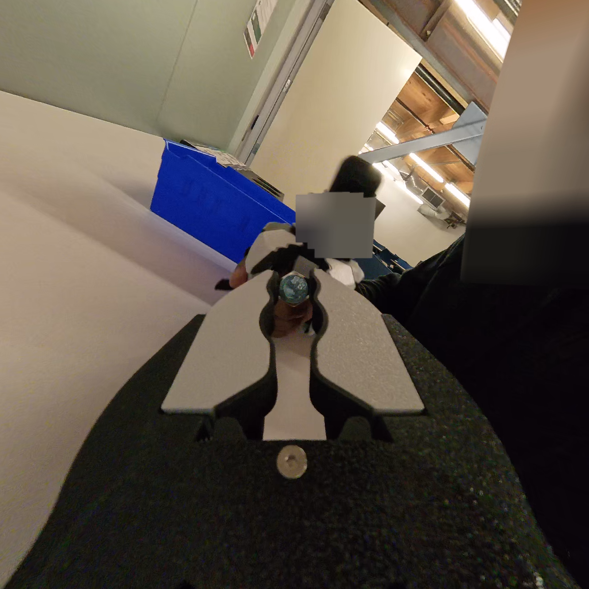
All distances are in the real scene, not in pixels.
What's the length of the vector from pixel (x=66, y=207) to pixel (x=360, y=363)? Answer: ~0.336 metres.
Estimate the camera's range to pixel (x=175, y=189). Answer: ~0.354 metres.
Relative to the camera, is pixel (x=214, y=63) farther off than pixel (x=232, y=89)? Answer: Nope.
Pixel (x=175, y=189) is how far from pixel (x=232, y=89)? Answer: ~1.384 metres.
Pixel (x=11, y=391) or pixel (x=360, y=363): which one is farther away from the camera? Answer: Pixel (x=11, y=391).
Compare the depth of pixel (x=66, y=207) and pixel (x=224, y=408). Which is farther? Answer: Pixel (x=66, y=207).
Pixel (x=224, y=408) from pixel (x=11, y=391), distance? Answer: ~0.132 metres.
